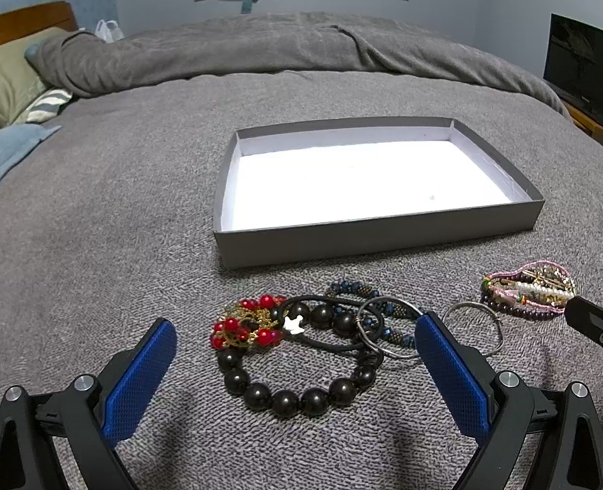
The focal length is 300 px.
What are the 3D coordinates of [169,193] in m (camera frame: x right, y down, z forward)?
(-0.141, -0.055, 0.291)

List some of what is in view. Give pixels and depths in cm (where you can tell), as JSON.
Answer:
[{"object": "grey blanket", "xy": [104, 217], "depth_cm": 26.8}, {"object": "black bead bracelet", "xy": [292, 398]}, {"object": "silver ring", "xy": [385, 327]}, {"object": "dark blue beaded bracelet", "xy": [353, 291]}, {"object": "shallow grey box", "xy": [373, 236], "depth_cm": 20.4}, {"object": "red bead bracelet", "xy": [248, 327]}]

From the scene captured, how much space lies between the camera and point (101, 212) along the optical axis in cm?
27.4

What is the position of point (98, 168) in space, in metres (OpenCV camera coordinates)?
(-0.297, -0.110, 0.350)

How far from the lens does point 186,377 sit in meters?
0.149

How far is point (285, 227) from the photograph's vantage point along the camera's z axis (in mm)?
192

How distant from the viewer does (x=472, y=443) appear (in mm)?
109

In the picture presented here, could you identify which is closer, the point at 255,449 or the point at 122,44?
the point at 255,449

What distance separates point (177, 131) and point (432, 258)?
0.409m

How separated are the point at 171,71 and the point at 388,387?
34.32 inches

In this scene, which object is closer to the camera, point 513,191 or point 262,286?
point 262,286

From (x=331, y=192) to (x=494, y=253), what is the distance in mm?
162

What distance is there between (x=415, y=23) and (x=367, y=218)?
2504 millimetres

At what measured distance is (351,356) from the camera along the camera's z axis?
0.160m

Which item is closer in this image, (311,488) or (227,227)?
(311,488)

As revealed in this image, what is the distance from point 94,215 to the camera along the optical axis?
270mm

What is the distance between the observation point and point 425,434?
0.119 metres

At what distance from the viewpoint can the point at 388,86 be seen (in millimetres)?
569
